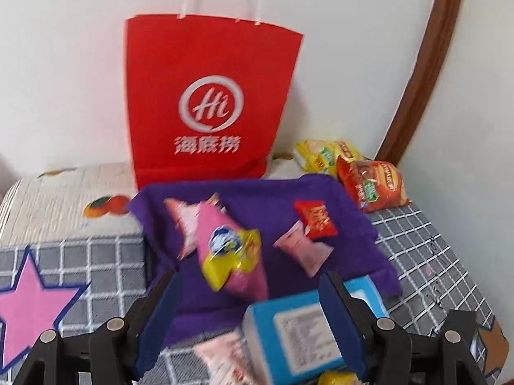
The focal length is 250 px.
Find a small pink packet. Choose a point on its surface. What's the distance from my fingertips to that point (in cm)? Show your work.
Where the fingertips would meet: at (249, 275), depth ≈ 13.1 cm
Small pink packet: at (301, 249), depth ≈ 33.8 cm
Forward = object depth - fingertip depth = 33.8 - 13.1 = 20.7 cm
Right of the fingertips ≈ 7.2 cm
Down from the fingertips ≈ 1.9 cm
Total distance = √(forward² + right² + down²) = √(20.7² + 7.2² + 1.9²) = 22.0 cm
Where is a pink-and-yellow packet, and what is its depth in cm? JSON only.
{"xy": [230, 249], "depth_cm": 26.3}
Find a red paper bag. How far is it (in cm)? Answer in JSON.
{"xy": [210, 103], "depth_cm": 30.5}
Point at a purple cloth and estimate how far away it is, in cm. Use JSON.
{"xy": [279, 208], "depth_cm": 40.6}
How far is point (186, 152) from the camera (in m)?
0.353
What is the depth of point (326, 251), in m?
0.346
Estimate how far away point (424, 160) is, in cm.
59.2
